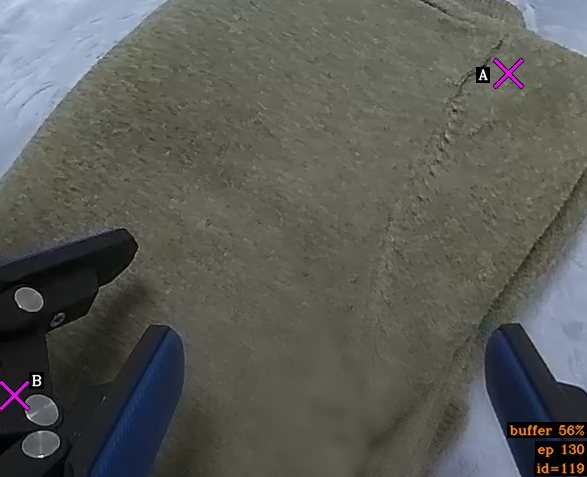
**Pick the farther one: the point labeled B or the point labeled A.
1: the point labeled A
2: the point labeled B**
1: the point labeled A

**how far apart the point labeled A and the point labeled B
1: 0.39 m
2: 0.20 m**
2: 0.20 m

